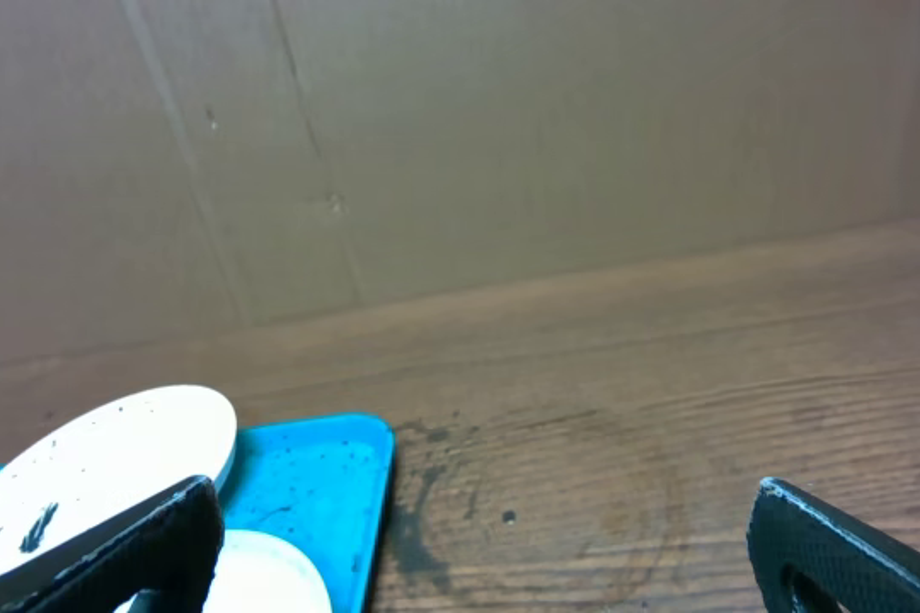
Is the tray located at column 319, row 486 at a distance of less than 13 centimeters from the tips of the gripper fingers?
Nope.
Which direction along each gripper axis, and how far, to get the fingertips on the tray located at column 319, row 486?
11.2 centimeters left, then 19.7 centimeters down, then 21.7 centimeters forward.
